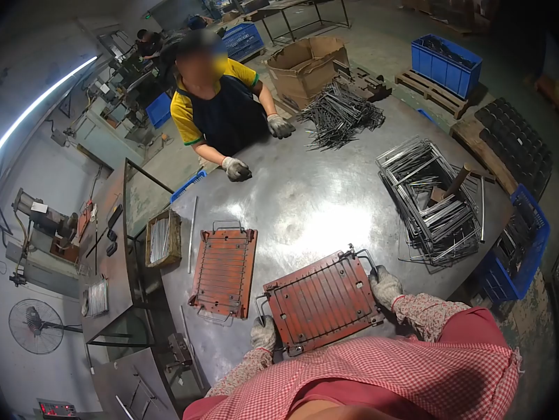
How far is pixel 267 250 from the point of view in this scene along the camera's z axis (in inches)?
28.17

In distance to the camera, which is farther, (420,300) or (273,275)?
(273,275)

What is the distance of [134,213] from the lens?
2.341 m

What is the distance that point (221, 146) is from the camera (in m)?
0.975

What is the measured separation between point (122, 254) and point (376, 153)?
4.050 ft

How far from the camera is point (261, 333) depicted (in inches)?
20.66

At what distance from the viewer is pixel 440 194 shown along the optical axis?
0.533 metres

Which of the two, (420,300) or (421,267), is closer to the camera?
(420,300)

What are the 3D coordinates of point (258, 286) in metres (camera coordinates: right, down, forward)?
(-0.067, 0.249, 0.667)

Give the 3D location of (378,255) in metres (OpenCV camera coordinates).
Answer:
(0.298, 0.136, 0.586)

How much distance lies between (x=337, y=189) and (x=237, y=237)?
39.1 cm

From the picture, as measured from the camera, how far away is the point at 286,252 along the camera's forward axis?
0.688 metres

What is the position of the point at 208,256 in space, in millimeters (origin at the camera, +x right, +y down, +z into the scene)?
(-270, 176, 777)

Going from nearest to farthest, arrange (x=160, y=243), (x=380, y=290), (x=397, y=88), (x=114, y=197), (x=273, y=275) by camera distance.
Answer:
1. (x=380, y=290)
2. (x=273, y=275)
3. (x=160, y=243)
4. (x=114, y=197)
5. (x=397, y=88)

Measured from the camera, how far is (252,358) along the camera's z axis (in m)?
0.442

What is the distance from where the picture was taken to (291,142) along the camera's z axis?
90.3 centimetres

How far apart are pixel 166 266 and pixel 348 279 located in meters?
0.743

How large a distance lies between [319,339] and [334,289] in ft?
0.509

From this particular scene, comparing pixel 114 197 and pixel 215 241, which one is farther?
pixel 114 197

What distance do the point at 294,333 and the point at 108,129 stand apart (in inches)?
123.51

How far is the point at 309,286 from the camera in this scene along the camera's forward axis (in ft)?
1.982

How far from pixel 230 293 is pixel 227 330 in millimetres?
136

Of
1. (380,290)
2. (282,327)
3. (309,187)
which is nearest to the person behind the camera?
(380,290)
